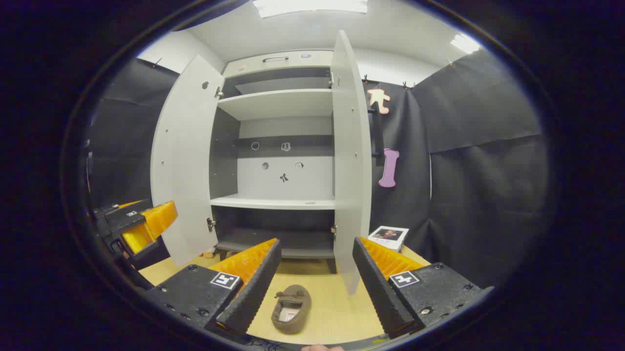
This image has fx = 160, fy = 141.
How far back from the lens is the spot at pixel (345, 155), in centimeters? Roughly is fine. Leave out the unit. 33
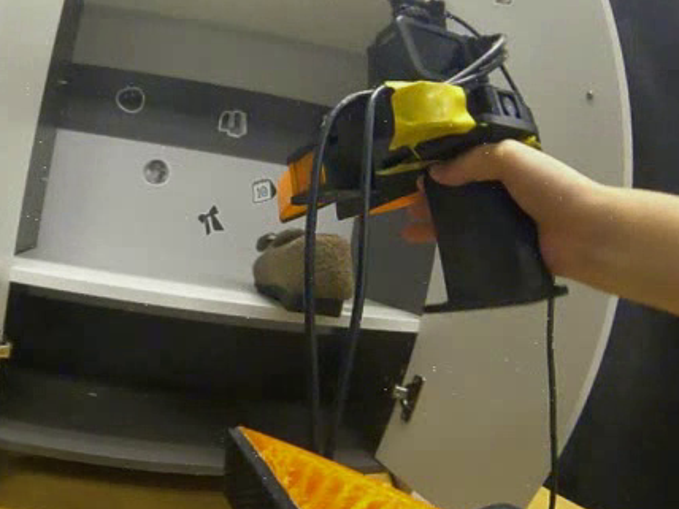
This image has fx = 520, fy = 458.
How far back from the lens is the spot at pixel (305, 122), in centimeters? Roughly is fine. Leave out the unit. 81
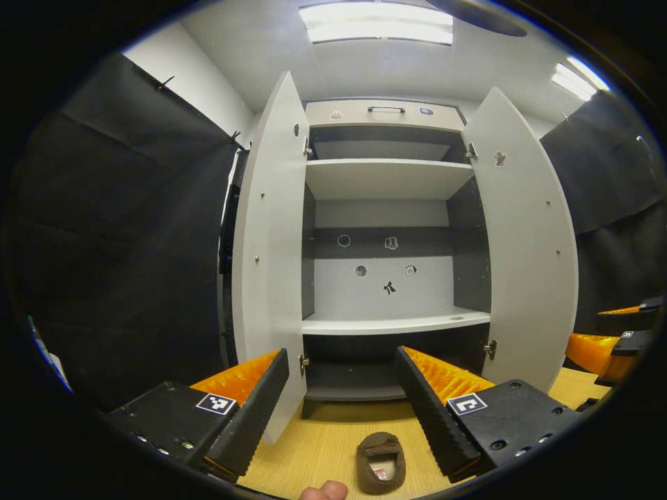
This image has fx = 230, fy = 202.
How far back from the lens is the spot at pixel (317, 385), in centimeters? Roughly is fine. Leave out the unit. 50
